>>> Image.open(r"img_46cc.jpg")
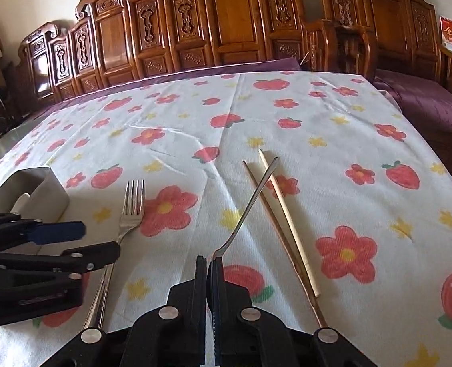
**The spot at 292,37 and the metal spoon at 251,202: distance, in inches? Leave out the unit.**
44.2

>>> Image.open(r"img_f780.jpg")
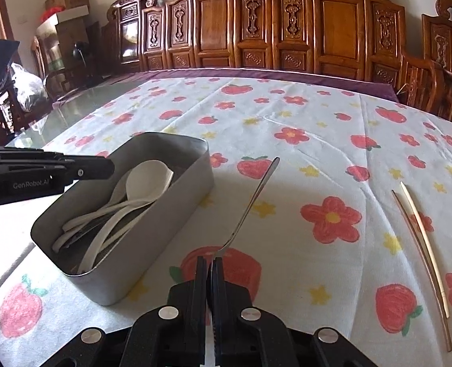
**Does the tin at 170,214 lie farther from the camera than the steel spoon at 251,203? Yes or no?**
No.

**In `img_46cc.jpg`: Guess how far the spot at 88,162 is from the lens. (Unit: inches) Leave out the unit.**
13.9

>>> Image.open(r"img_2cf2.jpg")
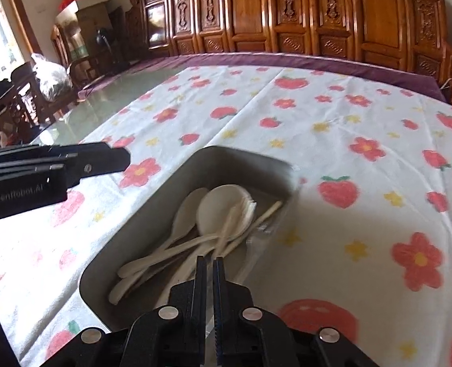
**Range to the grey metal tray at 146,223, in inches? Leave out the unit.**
9.1

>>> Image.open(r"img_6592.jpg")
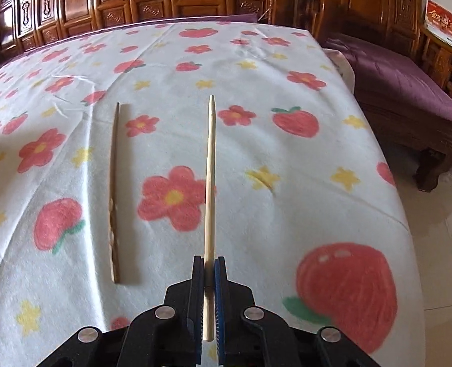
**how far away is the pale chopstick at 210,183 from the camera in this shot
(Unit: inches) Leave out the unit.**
6.1

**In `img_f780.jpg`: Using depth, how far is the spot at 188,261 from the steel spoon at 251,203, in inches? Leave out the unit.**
3.8

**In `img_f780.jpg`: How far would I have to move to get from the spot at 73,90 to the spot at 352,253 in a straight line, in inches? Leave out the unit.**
76.7

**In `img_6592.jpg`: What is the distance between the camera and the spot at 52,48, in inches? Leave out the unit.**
20.5

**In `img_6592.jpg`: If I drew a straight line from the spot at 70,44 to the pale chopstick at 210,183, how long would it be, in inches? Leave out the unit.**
26.8

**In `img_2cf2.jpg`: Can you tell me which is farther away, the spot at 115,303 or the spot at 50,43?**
spot at 50,43

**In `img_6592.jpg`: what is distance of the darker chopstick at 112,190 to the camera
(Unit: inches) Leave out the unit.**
7.0

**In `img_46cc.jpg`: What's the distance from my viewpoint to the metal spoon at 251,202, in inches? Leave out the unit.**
9.4

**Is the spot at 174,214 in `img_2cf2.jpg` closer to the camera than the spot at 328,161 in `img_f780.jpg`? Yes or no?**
Yes.

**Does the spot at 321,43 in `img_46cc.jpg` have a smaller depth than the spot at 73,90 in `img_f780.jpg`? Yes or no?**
Yes.

